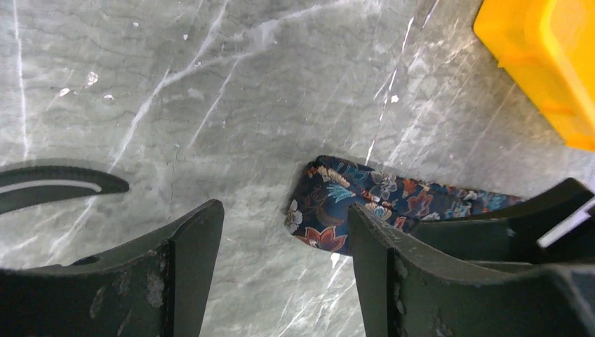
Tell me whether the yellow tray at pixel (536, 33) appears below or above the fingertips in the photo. In the photo, the yellow tray at pixel (536, 33) is above the fingertips.
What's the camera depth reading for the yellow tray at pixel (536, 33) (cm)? I'd say 21.9 cm.
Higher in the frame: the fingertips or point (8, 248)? The fingertips are higher in the frame.
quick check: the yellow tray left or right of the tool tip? I'd say right.
